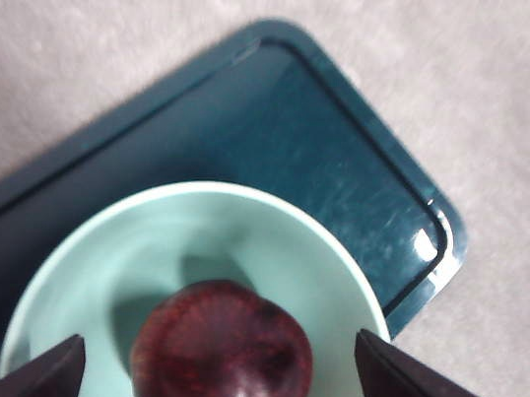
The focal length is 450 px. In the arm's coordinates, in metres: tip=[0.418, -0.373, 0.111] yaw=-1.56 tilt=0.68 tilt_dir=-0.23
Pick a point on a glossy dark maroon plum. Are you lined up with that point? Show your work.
Glossy dark maroon plum: at (222, 359)
Spot straight below the gripper: (214, 348)
Gap right in the image ~ 0.002 m
Gap up in the image ~ -0.003 m
Image right, in the arm's axes = (cos(yaw), sin(yaw)) = (cos(-1.56), sin(-1.56)) = (0.011, -1.000)
Image up, in the arm's axes = (-sin(yaw), cos(yaw)) = (1.000, 0.011)
Move = gap right * image right + gap up * image up = 0.002 * (0.011, -1.000) + (-0.003) * (1.000, 0.011) = (-0.003, -0.002) m
Goal = tip + move = (0.418, -0.373) + (-0.003, -0.002) = (0.415, -0.375) m
Distance to move = sqrt((-0.003)**2 + (-0.002)**2) = 0.004 m
Lined up (within 0.02 m)? 0.004 < 0.02, so yes
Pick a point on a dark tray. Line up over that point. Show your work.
Dark tray: at (261, 113)
Spot straight below the gripper: (214, 348)
Gap right in the image ~ 0.032 m
Gap up in the image ~ 0.119 m
Image right, in the arm's axes = (cos(yaw), sin(yaw)) = (cos(-1.56), sin(-1.56)) = (0.011, -1.000)
Image up, in the arm's axes = (-sin(yaw), cos(yaw)) = (1.000, 0.011)
Move = gap right * image right + gap up * image up = 0.032 * (0.011, -1.000) + 0.119 * (1.000, 0.011) = (0.119, -0.031) m
Goal = tip + move = (0.418, -0.373) + (0.119, -0.031) = (0.537, -0.404) m
Distance to move = sqrt(0.119**2 + (-0.031)**2) = 0.123 m
Lined up before moving (within 0.02 m)? 0.123 >= 0.02, so no
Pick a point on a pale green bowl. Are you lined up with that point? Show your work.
Pale green bowl: at (165, 238)
Spot straight below the gripper: (214, 348)
Gap right in the image ~ -0.015 m
Gap up in the image ~ 0.046 m
Image right, in the arm's axes = (cos(yaw), sin(yaw)) = (cos(-1.56), sin(-1.56)) = (0.011, -1.000)
Image up, in the arm's axes = (-sin(yaw), cos(yaw)) = (1.000, 0.011)
Move = gap right * image right + gap up * image up = -0.015 * (0.011, -1.000) + 0.046 * (1.000, 0.011) = (0.046, 0.016) m
Goal = tip + move = (0.418, -0.373) + (0.046, 0.016) = (0.464, -0.357) m
Distance to move = sqrt(0.046**2 + 0.016**2) = 0.049 m
Lined up (within 0.02 m)? 0.049 >= 0.02, so no
